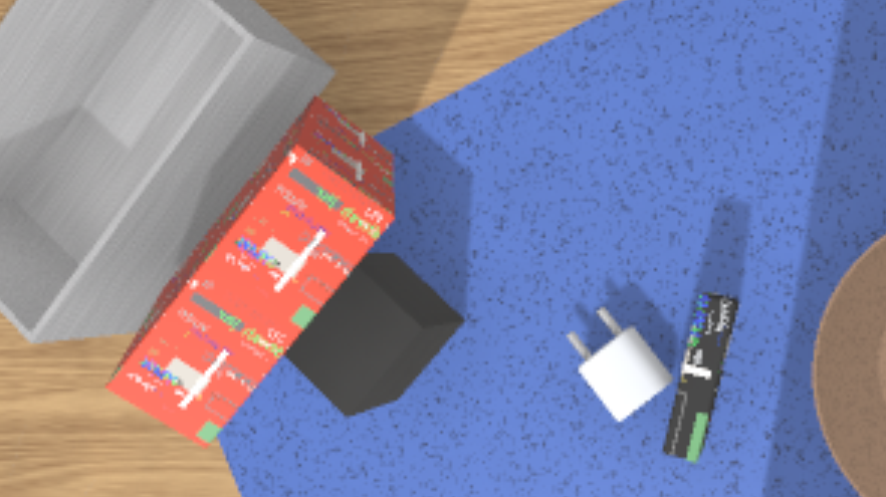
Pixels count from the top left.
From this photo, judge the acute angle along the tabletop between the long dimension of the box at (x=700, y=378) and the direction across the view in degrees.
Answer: 76°.
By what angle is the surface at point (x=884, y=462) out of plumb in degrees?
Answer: 34°.
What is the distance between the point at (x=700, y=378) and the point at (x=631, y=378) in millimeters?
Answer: 37 mm.
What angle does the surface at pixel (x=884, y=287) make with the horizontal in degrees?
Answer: 55°.
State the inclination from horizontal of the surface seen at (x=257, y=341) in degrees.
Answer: 30°.
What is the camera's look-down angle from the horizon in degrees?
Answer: 70°.
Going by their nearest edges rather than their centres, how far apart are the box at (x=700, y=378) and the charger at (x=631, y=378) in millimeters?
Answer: 5 mm.
